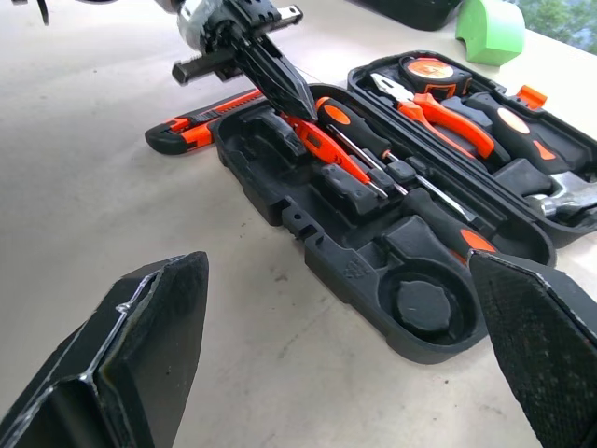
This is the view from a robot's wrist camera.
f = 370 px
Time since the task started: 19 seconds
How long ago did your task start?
19 seconds ago.
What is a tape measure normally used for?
It is used for measuring lengths and distances.
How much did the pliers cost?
I can't tell from the photo.
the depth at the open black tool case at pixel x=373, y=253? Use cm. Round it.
The open black tool case at pixel x=373, y=253 sits about 24 cm away.
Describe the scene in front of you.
An open black tool case lies on a pale surface, holding orange and black hand tools such as screwdrivers, pliers and a tape measure. Another gripper reaches in from the top over the case, beside a utility knife lying on the surface. A green block sits near the top right, and my own dark gripper fingers show at the lower corners.
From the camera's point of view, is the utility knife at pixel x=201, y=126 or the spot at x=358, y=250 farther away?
Looks like the utility knife at pixel x=201, y=126.
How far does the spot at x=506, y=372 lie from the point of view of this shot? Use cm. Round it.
Maybe 8 cm.
